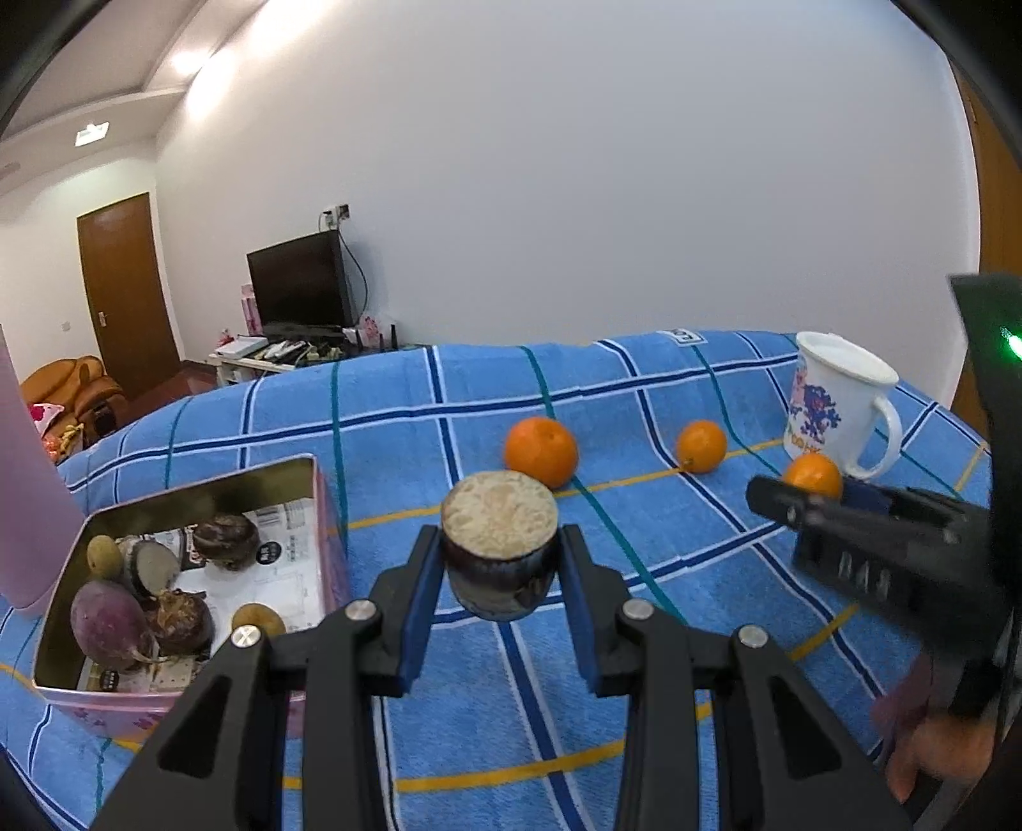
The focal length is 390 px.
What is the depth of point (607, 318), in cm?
119.7
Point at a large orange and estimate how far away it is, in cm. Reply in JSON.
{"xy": [541, 448], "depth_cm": 24.1}
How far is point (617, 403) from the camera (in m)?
0.291
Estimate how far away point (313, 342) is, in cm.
161.2
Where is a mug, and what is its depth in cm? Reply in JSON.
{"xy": [821, 425], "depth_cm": 22.4}
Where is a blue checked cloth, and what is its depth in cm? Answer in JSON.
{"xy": [498, 699], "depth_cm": 13.4}
